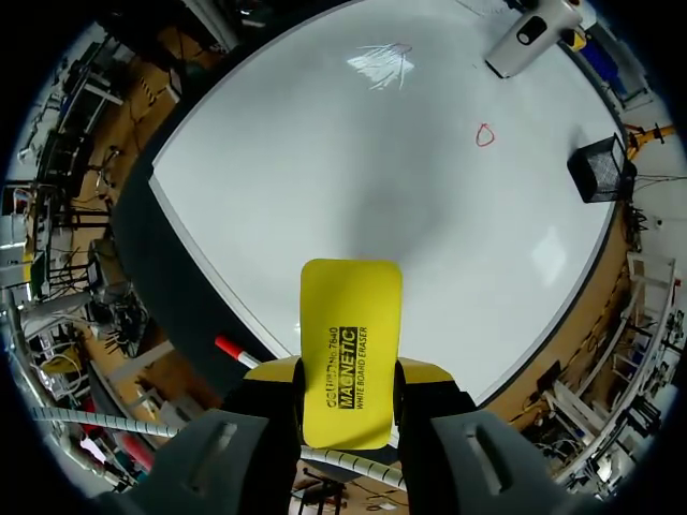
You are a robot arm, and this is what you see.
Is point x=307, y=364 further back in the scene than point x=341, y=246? no
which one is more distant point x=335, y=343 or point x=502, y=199 point x=502, y=199
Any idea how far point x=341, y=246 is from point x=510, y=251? ~19.2 cm
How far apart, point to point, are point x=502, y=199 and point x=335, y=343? ~23.7 cm
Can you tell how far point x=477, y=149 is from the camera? ~20.3 cm
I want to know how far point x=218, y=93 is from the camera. ~21.1 cm
